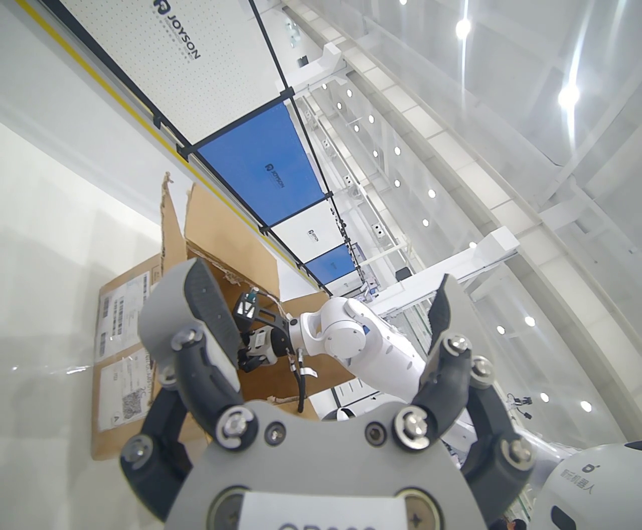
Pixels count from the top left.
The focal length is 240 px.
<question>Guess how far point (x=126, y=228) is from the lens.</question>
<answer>1.5 ft</answer>
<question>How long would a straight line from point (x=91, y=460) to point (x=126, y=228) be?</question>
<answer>1.2 ft</answer>
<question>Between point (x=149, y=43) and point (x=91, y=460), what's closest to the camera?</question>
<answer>point (x=91, y=460)</answer>
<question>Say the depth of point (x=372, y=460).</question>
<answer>0.2 ft</answer>
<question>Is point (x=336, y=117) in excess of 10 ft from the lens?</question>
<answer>yep</answer>
